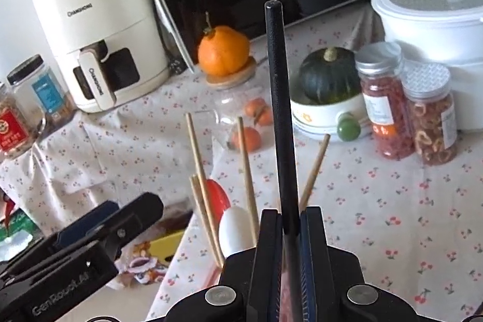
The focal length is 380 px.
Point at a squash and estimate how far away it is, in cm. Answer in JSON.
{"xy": [225, 47], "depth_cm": 55.6}
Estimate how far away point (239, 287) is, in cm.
8.5
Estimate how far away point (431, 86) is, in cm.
41.6
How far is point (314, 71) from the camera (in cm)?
56.7
